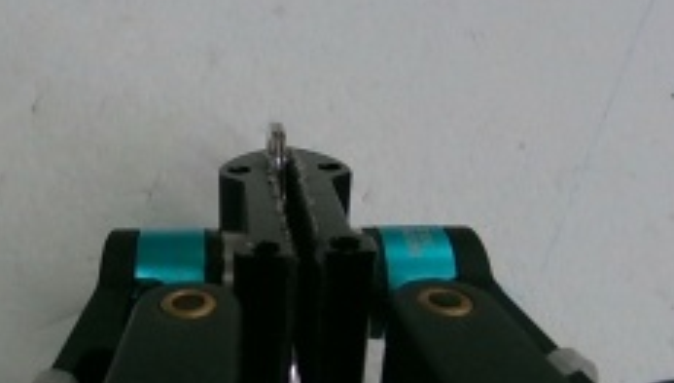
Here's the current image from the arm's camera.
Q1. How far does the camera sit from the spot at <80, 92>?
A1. ~12.1 centimeters

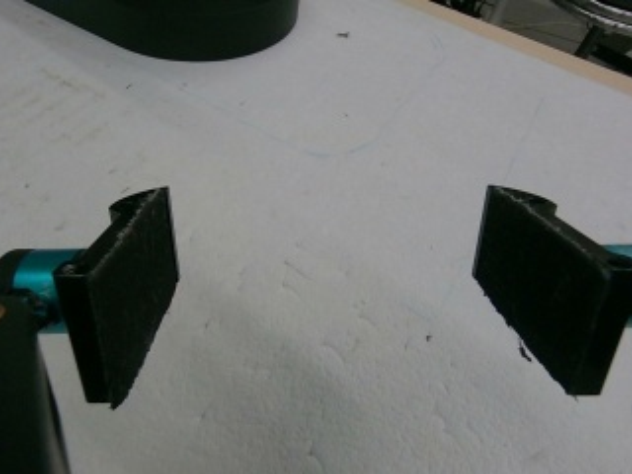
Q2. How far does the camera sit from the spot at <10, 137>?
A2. ~20.6 centimeters

